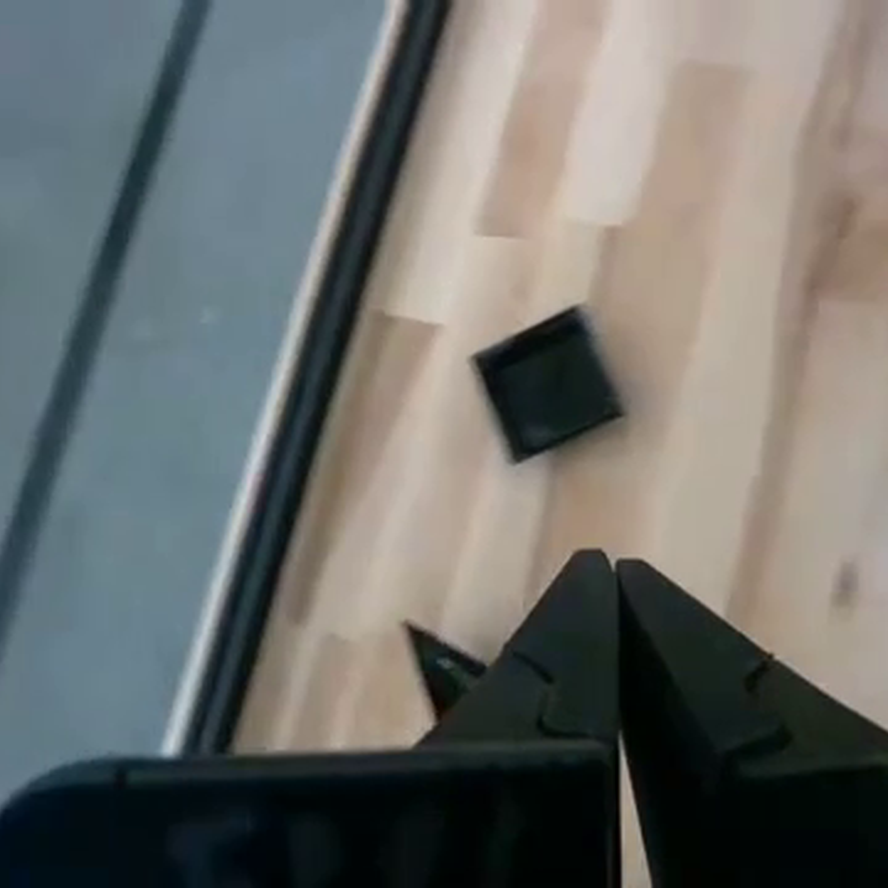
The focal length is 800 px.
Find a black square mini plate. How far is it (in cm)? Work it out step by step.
Pixel: (546, 373)
Endpoints: (493, 406), (602, 361)
Apparent span = sqrt((602 - 493)^2 + (406 - 361)^2) = 118 px
Real span ≈ 5.9 cm
Depth = focal length * real span / apparent span = 800 * 5.9 / 118 = 40.0 cm
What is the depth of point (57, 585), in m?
1.515
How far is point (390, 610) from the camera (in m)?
0.409
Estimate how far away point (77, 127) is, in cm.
171.1
